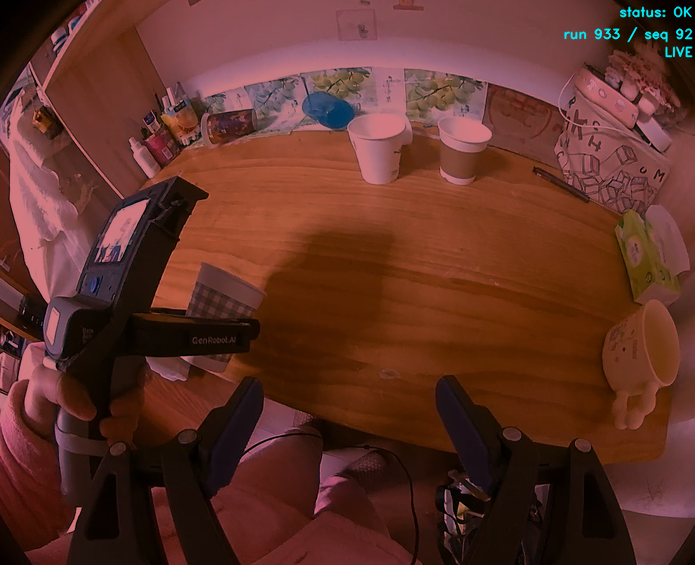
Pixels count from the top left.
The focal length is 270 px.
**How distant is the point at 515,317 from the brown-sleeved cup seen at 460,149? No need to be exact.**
8 inches

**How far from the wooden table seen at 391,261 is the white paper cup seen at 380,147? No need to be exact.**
5 inches

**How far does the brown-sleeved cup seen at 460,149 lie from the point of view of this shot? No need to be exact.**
11 inches

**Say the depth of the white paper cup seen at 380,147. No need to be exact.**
12 inches

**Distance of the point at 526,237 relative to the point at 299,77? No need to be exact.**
20 inches

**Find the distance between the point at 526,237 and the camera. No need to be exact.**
11 inches

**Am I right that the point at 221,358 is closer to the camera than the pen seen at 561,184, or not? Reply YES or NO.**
YES

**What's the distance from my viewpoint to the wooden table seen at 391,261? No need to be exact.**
12 inches

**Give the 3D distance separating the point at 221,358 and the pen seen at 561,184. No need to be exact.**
21 inches

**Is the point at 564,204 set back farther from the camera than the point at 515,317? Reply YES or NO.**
YES

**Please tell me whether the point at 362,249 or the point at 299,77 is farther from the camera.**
the point at 299,77

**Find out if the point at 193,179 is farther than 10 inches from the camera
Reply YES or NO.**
YES

